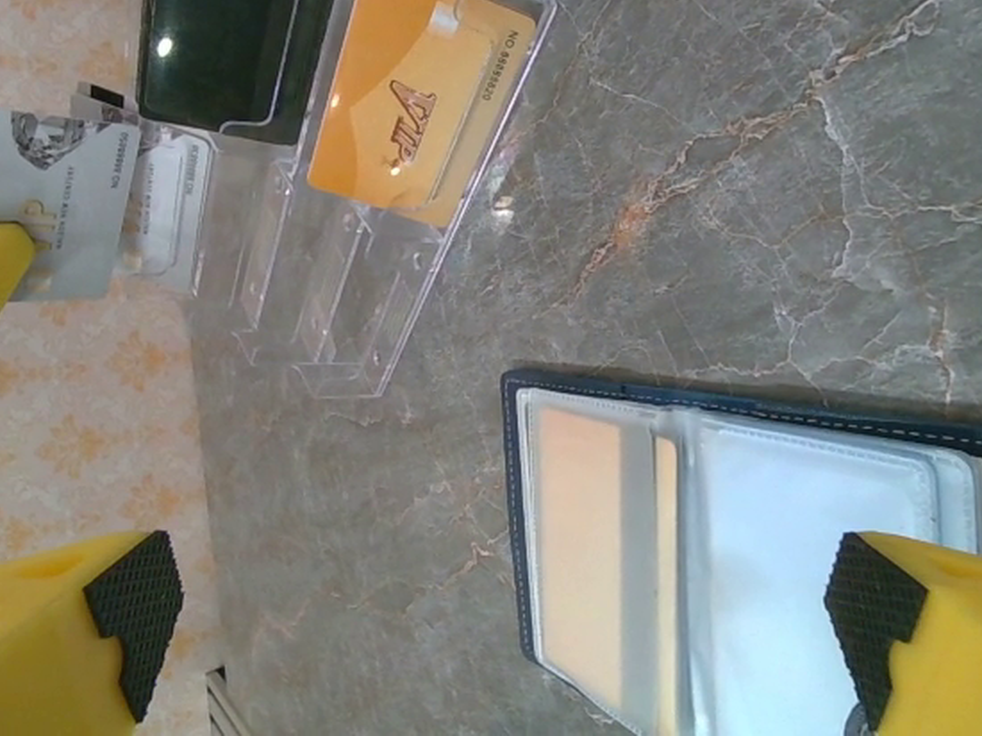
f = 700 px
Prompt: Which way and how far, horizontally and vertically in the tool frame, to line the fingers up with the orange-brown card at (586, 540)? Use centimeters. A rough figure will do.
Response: 3 cm to the right / 8 cm down

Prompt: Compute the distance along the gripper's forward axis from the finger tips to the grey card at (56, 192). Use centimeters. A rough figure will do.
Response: 19 cm

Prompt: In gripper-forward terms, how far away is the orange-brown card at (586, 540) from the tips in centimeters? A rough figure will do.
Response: 9 cm

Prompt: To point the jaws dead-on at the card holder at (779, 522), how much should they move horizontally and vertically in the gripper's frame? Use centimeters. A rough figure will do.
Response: 6 cm to the right / 4 cm down

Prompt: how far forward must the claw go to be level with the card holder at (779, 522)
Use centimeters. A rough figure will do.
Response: 5 cm

